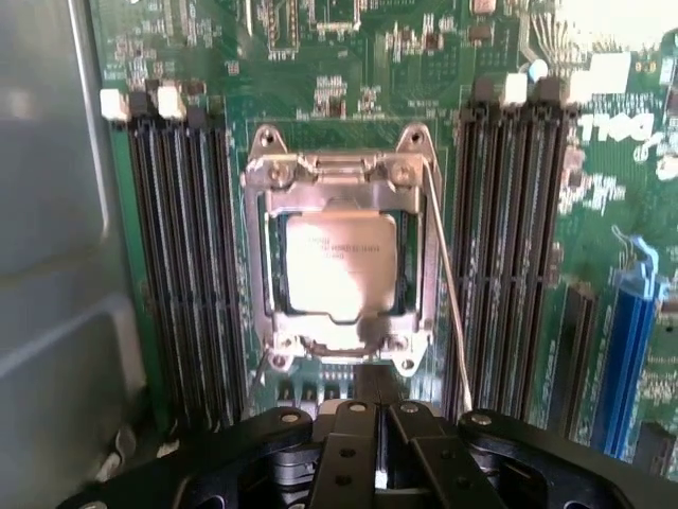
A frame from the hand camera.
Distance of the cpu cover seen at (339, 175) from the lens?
15.4 cm.
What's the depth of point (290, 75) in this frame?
15.1 cm.
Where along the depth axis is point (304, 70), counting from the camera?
15.0 cm.
